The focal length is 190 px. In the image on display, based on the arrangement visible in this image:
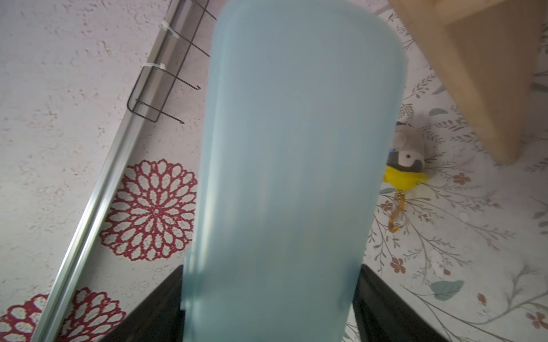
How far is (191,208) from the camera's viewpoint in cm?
44.4

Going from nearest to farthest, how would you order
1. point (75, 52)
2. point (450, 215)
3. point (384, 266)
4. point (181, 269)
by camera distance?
1. point (181, 269)
2. point (450, 215)
3. point (384, 266)
4. point (75, 52)

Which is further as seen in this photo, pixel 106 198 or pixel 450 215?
pixel 106 198

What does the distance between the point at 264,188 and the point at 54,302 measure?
1.642 ft

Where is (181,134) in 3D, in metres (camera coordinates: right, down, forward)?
(-0.194, -0.065, 0.410)

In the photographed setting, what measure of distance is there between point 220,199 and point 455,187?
0.291 metres

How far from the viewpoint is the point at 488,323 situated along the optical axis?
0.181 m

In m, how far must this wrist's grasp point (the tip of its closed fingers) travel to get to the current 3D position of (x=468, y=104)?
0.186

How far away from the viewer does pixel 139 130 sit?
34.7 centimetres

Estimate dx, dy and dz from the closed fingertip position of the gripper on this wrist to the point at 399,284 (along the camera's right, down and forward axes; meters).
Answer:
(0.164, 0.090, 0.151)

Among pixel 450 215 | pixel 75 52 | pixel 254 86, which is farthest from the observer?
pixel 75 52

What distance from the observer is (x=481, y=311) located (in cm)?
18.7

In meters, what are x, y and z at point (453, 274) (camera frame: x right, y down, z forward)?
(0.200, 0.109, 0.210)

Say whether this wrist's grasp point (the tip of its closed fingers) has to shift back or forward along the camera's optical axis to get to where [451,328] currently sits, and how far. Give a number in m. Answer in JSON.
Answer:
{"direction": "forward", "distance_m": 0.103}

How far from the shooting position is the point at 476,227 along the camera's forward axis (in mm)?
208

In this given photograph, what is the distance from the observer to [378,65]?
7.2 cm

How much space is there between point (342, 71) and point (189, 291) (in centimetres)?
10.1

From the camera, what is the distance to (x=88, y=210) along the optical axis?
336 millimetres

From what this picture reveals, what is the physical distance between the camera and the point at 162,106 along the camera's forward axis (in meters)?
0.364

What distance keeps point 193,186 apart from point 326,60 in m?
0.427

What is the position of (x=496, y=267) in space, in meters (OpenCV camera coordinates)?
(0.221, 0.092, 0.188)

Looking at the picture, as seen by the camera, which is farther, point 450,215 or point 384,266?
point 384,266

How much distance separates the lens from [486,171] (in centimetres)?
21.5

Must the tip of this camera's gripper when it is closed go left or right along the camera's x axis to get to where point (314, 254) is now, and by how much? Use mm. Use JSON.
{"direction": "right", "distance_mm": 18}

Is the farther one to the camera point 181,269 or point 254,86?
point 181,269

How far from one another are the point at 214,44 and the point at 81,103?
0.411 m

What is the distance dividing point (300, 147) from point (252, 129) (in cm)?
1.9
